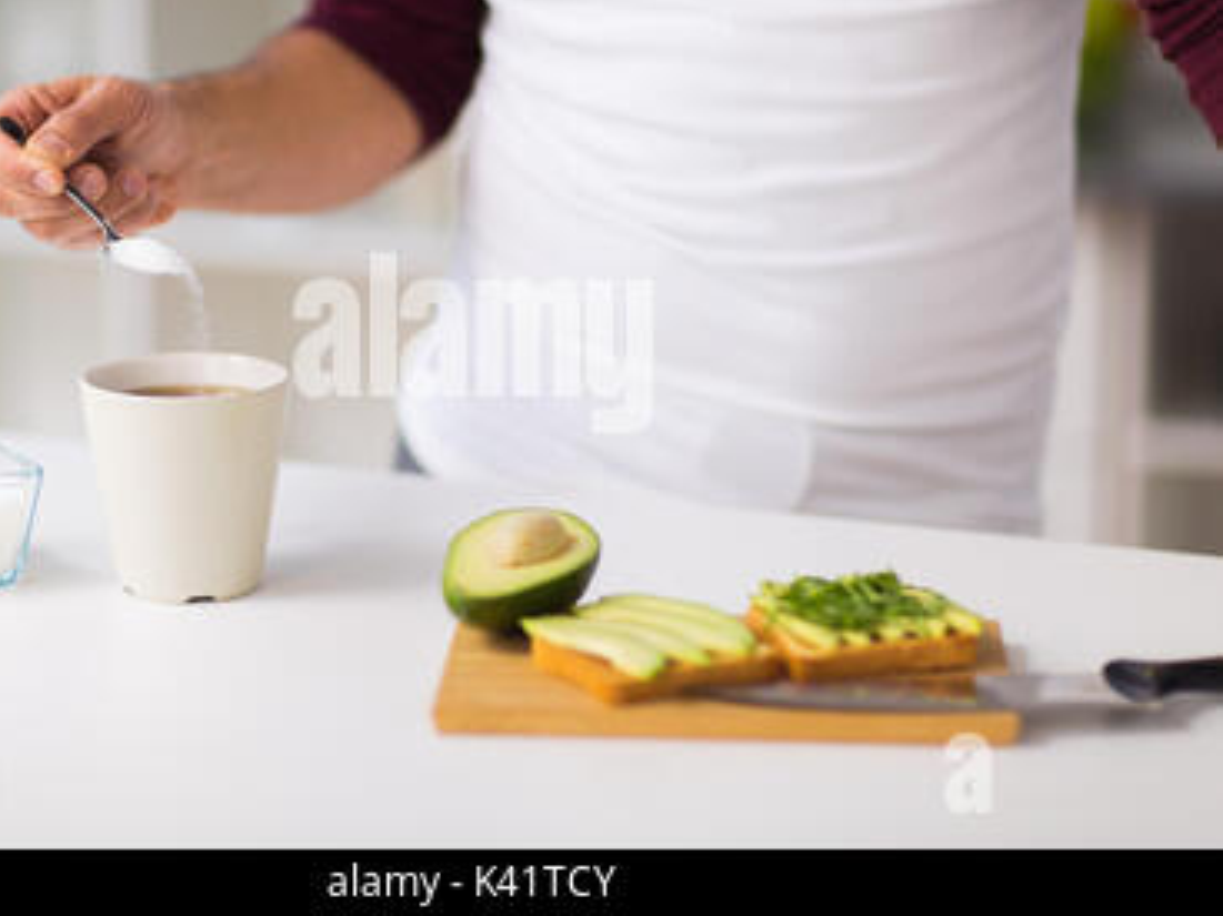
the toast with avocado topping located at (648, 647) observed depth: 113.9 cm
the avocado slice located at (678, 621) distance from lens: 117.2 cm
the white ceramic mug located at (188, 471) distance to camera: 124.8 cm
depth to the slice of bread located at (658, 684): 112.8 cm
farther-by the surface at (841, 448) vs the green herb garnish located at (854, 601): 40.7 cm
